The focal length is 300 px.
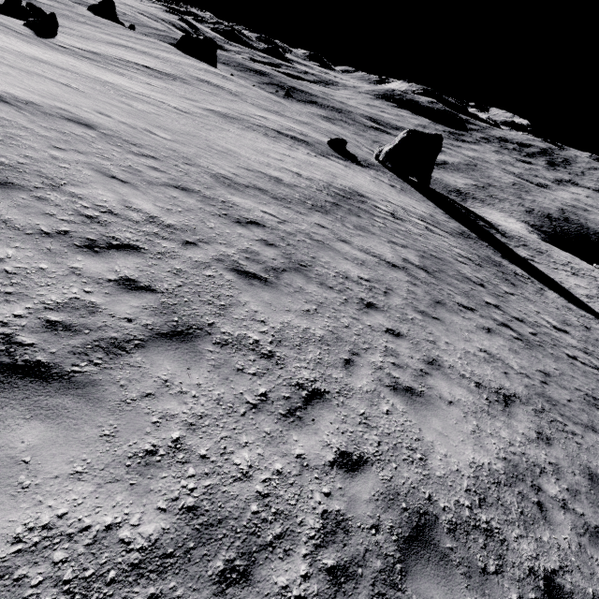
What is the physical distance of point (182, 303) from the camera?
4898 millimetres

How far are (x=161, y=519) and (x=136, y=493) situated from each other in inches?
12.9

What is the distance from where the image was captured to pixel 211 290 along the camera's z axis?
5.52 metres

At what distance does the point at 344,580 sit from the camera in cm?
306

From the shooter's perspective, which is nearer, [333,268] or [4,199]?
[4,199]

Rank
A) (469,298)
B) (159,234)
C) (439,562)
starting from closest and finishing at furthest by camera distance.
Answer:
1. (439,562)
2. (159,234)
3. (469,298)

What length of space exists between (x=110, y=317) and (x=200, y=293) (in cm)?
153

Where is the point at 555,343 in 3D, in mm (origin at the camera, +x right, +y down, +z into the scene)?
(11465, 1991, 13414)

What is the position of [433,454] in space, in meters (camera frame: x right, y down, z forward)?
(2.24, 2.59, 5.00)

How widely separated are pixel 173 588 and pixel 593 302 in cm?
3810

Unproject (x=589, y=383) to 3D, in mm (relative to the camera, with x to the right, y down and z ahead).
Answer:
(11153, 3225, 11531)

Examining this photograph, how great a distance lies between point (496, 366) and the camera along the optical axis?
29.1 ft

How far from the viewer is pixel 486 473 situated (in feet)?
17.3

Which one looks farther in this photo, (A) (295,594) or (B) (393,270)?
(B) (393,270)

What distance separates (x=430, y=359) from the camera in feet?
24.4

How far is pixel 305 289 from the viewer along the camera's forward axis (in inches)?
288

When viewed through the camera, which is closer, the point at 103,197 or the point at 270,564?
the point at 270,564

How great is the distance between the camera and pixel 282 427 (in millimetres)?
4055

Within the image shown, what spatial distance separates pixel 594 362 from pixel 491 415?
466 inches

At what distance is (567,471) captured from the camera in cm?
649

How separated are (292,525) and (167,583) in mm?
1277

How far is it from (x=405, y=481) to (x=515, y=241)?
1648 inches

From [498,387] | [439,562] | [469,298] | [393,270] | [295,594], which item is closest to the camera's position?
[295,594]
